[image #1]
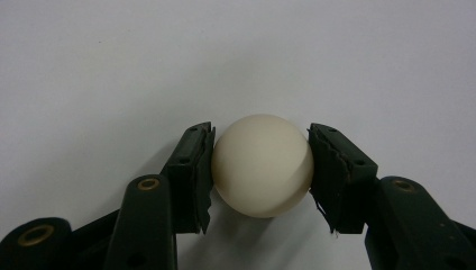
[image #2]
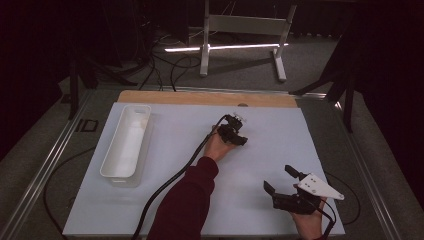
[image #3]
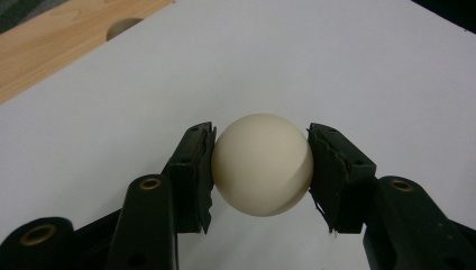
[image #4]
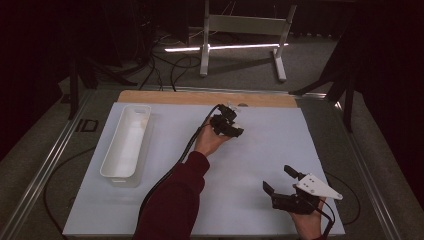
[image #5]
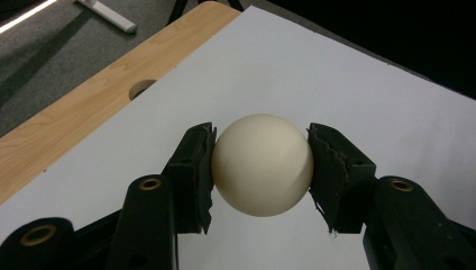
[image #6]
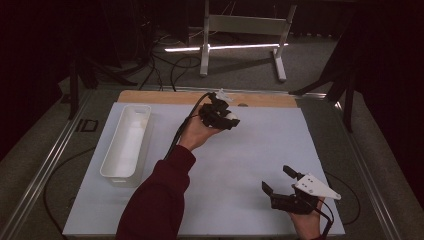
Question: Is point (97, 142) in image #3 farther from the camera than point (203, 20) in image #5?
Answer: no

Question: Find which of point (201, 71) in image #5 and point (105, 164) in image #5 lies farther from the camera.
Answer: point (201, 71) in image #5

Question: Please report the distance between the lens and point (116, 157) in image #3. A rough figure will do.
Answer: 7 in

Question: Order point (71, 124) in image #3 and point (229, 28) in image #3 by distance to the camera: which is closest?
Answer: point (71, 124) in image #3

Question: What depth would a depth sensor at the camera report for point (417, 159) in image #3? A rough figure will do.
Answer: 8 in

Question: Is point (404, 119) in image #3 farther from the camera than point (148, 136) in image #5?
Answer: no

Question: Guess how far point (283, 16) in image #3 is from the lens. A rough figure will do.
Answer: 10 in

